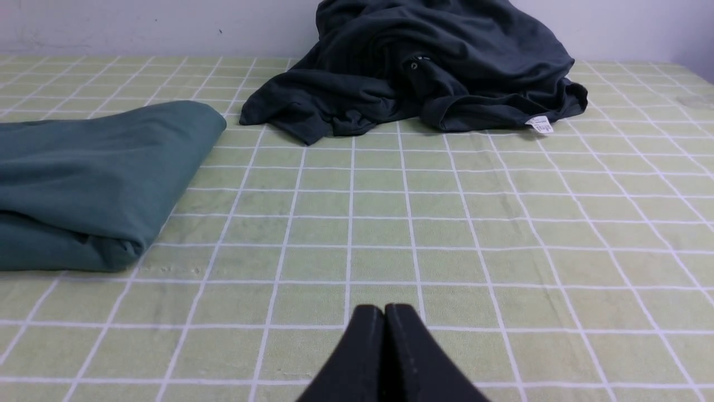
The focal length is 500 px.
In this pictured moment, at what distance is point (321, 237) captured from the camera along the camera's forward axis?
38.1 cm

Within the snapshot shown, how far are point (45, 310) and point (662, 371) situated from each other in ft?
1.21

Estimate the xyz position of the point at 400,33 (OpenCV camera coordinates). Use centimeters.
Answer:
(3.3, -17.8, 51.1)

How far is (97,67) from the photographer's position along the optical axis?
696mm

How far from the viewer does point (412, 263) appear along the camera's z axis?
0.36m

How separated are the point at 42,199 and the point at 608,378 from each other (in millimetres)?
371

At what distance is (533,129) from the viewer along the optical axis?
55.6 cm

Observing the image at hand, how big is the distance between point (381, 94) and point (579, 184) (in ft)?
0.72

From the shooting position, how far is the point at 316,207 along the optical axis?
415 millimetres

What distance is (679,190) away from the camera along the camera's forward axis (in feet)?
1.49

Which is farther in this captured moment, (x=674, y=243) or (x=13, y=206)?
(x=674, y=243)

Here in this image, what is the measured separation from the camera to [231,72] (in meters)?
0.68

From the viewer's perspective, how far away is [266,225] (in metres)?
0.39

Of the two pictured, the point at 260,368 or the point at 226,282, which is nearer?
the point at 260,368

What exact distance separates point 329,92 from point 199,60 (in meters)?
0.28

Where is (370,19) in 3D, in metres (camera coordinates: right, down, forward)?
(0.003, -0.191, 0.509)

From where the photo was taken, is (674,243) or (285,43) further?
(285,43)

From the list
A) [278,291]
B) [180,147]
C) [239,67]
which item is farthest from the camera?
[239,67]

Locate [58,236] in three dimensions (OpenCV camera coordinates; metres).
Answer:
(-0.203, 0.017, 0.334)

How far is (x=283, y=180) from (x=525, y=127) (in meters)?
0.28

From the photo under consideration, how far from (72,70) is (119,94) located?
0.13 metres

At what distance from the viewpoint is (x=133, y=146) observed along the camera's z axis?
0.41 m

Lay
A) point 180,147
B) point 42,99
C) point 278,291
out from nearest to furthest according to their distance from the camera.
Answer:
1. point 278,291
2. point 180,147
3. point 42,99
